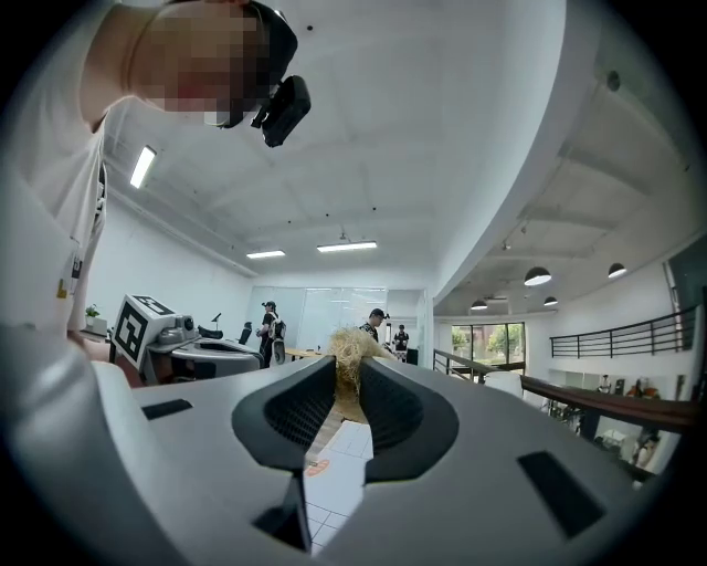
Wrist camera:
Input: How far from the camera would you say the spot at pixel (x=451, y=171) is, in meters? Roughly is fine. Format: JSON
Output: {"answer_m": 1.8}
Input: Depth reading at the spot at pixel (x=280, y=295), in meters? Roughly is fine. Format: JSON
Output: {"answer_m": 4.8}
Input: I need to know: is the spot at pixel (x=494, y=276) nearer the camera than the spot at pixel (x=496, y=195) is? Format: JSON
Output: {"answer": false}
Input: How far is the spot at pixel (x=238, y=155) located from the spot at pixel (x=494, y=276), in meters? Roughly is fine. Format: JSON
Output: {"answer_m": 7.5}
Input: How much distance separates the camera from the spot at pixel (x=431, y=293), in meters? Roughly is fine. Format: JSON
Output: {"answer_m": 3.5}
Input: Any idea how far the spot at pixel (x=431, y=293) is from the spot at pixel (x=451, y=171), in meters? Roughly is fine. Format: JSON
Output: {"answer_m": 2.5}
